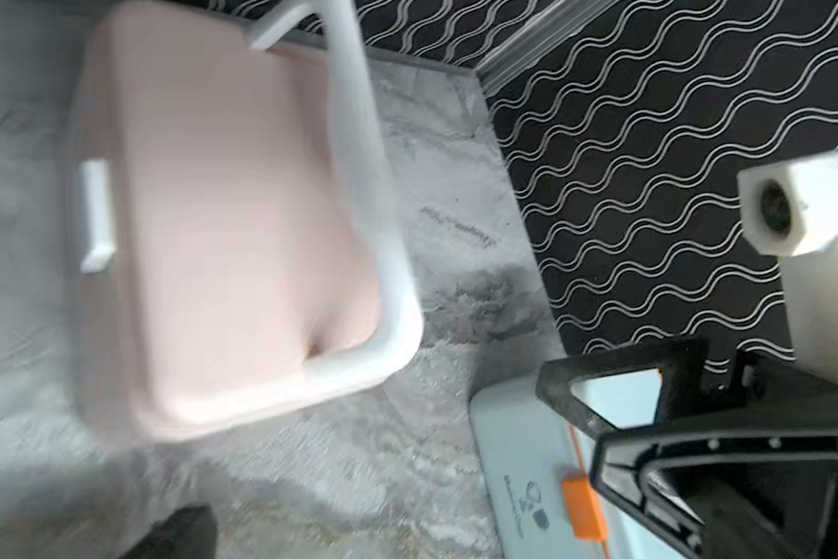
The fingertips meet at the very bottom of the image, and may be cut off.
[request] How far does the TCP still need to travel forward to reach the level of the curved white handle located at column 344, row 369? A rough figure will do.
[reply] 6 inches
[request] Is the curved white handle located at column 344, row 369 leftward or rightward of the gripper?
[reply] left
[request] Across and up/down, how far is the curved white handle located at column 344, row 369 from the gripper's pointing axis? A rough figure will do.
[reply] left by 3 inches, down by 4 inches
